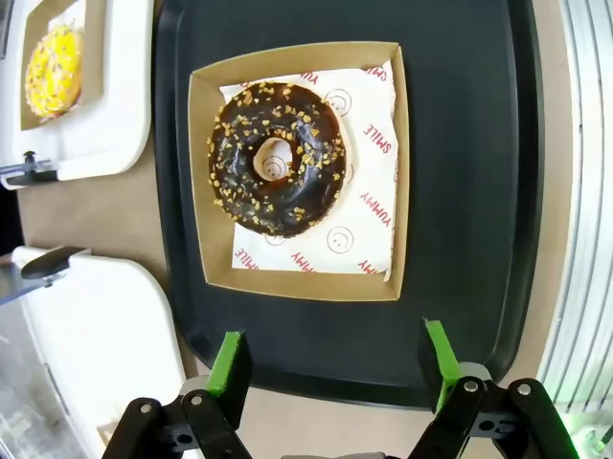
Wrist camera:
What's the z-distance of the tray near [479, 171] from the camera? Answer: Around 194 millimetres.
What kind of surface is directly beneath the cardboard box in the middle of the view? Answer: The box sits on a large black tray with rounded corners.
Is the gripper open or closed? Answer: It is open.
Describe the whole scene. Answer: A chocolate-glazed donut with golden sprinkles sits on printed paper in an open cardboard box, which rests on a black tray. To the left are white trays or lids, with a yellow-topped donut in another box at the upper left. Two black gripper fingers with green pads reach in from the bottom, and a ridged white surface runs along the right side.
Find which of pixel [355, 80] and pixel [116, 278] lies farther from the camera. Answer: Pixel [116, 278].
